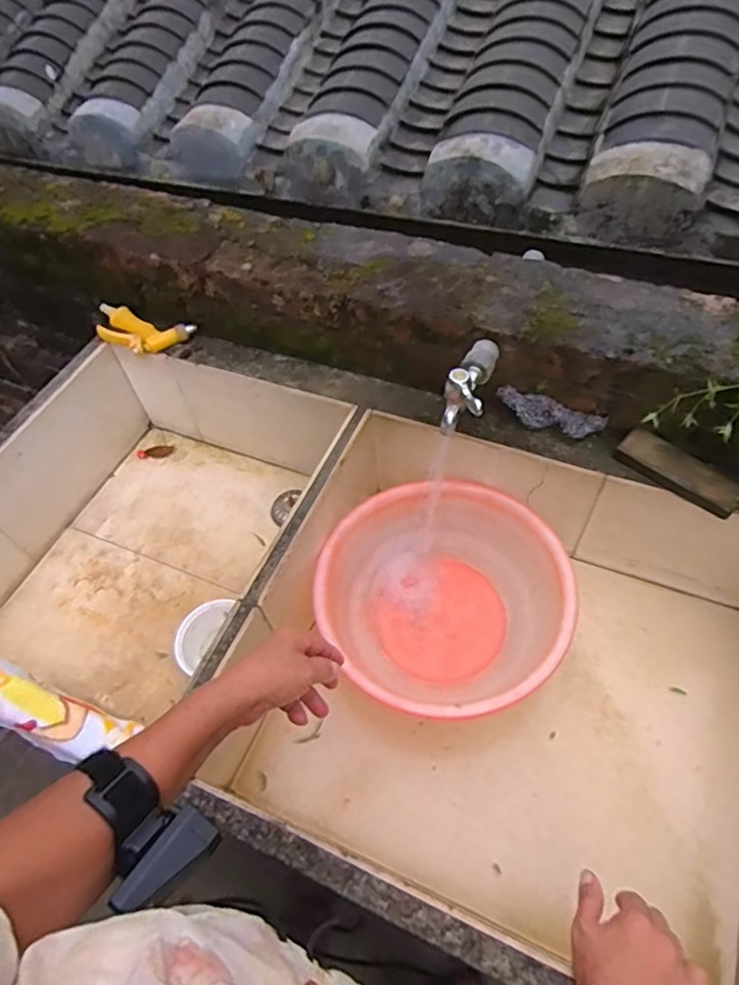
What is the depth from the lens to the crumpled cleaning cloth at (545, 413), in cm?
77.9
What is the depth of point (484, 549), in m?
0.75
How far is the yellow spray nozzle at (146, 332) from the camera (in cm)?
95.2
